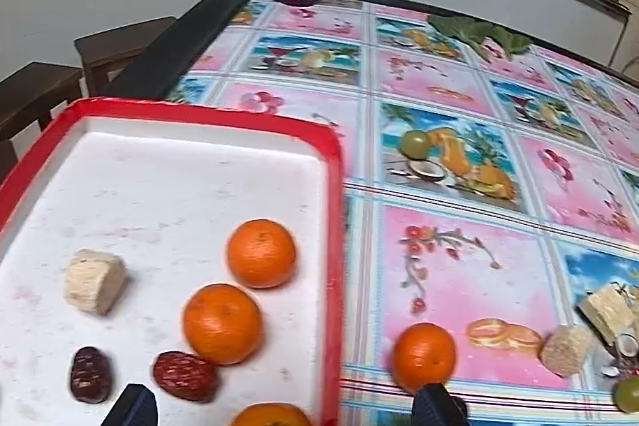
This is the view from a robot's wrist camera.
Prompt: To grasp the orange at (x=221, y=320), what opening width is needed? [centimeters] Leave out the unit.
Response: 4

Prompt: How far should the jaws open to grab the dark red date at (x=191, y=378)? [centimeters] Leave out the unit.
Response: 2

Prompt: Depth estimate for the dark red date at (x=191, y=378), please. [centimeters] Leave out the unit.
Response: 18

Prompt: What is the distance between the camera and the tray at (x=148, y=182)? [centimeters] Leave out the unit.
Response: 28

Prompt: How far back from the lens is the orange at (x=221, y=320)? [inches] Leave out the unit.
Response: 7

